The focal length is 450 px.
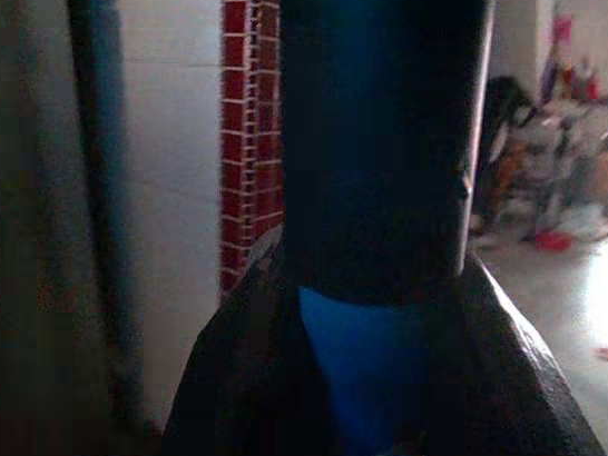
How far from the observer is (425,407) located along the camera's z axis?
6.6 centimetres

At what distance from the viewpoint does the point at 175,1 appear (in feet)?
2.539

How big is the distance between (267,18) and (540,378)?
0.740 metres

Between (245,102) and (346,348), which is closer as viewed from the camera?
(346,348)

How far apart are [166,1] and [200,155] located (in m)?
0.272

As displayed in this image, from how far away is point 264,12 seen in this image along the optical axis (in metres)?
0.698

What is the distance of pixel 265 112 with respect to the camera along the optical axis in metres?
0.753

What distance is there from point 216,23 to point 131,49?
8.97 inches

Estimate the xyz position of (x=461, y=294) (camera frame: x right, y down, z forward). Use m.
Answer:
(0.022, 0.009, 0.063)

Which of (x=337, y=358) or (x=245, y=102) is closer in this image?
(x=337, y=358)

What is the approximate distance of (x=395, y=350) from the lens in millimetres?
63

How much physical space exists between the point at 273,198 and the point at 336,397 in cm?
77.0

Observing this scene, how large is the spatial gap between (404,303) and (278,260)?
0.020m

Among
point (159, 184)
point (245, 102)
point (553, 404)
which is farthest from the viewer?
point (159, 184)

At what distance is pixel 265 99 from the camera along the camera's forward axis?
74.4cm

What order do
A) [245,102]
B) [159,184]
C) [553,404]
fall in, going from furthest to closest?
[159,184] → [245,102] → [553,404]

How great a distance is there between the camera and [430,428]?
0.216 feet

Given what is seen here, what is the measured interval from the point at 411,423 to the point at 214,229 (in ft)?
2.590

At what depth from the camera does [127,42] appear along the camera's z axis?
868 mm

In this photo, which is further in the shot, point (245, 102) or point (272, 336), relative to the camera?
point (245, 102)

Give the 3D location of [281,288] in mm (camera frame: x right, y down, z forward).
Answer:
(-3, 9, 65)

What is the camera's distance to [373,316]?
0.061 meters

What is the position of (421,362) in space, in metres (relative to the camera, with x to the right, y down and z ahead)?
(0.017, 0.019, 0.064)
